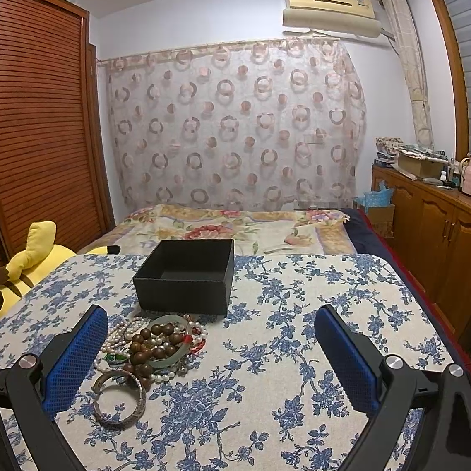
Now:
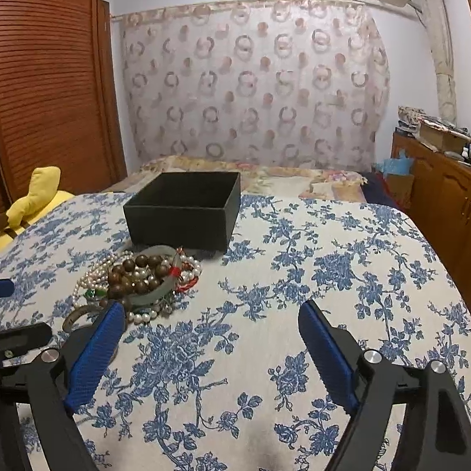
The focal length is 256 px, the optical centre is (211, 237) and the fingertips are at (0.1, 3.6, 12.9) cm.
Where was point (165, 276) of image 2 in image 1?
[179, 343]
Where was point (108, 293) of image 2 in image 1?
[130, 359]
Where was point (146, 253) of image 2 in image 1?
[159, 323]
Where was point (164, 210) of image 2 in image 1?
[170, 282]
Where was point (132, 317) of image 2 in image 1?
[154, 377]
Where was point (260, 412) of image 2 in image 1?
[268, 444]
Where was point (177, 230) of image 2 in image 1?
[183, 298]
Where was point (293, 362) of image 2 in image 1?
[291, 404]
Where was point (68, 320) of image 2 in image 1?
[97, 383]
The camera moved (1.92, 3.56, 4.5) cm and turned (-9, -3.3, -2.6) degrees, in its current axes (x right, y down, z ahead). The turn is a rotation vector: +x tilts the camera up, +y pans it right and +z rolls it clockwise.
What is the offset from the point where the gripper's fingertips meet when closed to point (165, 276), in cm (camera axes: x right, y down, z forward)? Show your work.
In image 1: (179, 343)
Lens distortion: small
With the camera's turn undone = (179, 343) rotated by (9, 3.3, 2.6) degrees = (191, 297)
Parallax in x = 191 - 165 = 26 px
Pixels from centre = 191 - 211 = -20 px
Depth = (focal length × move right - pixels from centre × move ahead) / parallax = (256 × 1.92 - (-20) × 4.5) / 26 = (491.52 - (-90)) / 26 = 581.52 / 26 = 22.4 cm
Right of the camera = (x - centre x) × depth / focal length = (165 - 211) × 22.4 / 256 = -4.0 cm
Down from the camera = (y - centre y) × depth / focal length = (276 - 237) × 22.4 / 256 = 3.4 cm
From the fingertips = (right, down, depth) - fingertips = (-4.0, 3.4, 22.4) - (0.1, 3.6, 12.9) = (-4.1, -0.2, 9.5) cm
Between the fingers? no
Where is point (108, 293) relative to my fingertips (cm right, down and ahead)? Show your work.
In image 1: (130, 359)
Lens distortion: too large to triangulate
Depth ≈ 21.9 cm
Right of the camera ≈ -9.5 cm
Down from the camera ≈ 5.2 cm
From the fingertips = (right, down, depth) - fingertips = (-9.5, 5.2, 21.9) - (0.1, 3.6, 12.9) = (-9.6, 1.6, 9.0) cm
Between the fingers? no
